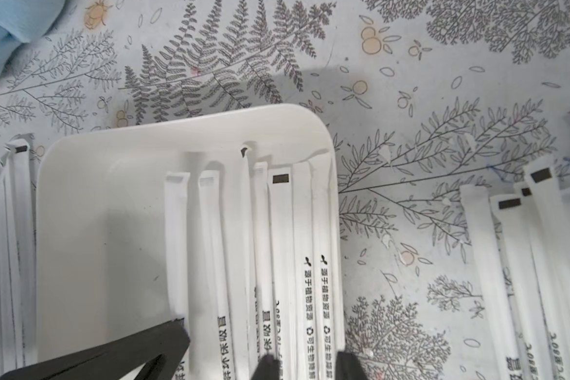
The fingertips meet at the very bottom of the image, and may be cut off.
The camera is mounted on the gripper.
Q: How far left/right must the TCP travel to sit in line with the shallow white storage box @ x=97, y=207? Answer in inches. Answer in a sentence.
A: It comes to 5.9 inches left.
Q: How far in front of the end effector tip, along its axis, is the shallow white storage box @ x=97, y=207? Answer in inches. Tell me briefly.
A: About 5.4 inches, forward only.
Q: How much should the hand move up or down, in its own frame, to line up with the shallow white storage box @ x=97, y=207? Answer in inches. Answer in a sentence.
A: Move the gripper 1.1 inches down.
